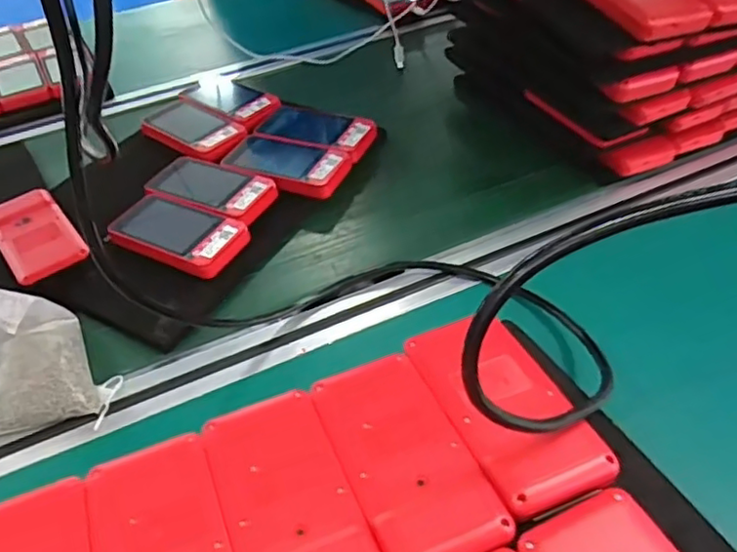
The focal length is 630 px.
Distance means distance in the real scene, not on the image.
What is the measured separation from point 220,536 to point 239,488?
0.026 metres

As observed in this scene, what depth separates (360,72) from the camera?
0.827m

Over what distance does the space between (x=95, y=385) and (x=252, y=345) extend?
0.386 feet

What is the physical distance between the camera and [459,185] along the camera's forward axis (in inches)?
26.83

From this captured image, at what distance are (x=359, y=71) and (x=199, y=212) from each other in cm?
37.1

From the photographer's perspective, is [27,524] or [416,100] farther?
[416,100]

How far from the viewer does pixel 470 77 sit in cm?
73.2

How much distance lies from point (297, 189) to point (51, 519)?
14.32 inches

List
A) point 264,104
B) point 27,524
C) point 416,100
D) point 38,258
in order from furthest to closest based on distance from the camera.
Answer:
point 416,100, point 264,104, point 38,258, point 27,524

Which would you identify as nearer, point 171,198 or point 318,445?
point 318,445

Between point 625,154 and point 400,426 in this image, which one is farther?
point 625,154

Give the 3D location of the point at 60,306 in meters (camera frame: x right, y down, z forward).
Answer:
(-0.243, 0.024, 0.479)

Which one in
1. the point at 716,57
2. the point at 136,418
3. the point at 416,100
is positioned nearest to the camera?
the point at 136,418

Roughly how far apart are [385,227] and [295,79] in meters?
0.337

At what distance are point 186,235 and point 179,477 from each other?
0.263 metres

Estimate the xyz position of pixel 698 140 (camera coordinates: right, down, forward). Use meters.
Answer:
(0.324, -0.133, 0.644)

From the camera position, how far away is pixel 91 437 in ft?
1.395

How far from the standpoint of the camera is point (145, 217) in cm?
55.8

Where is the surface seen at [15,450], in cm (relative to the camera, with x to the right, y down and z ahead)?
(-25.1, 12.4, 43.0)

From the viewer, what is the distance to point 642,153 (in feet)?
2.050

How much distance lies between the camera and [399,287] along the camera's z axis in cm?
52.9

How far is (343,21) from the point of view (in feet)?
3.785

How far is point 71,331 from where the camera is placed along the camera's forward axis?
457 millimetres
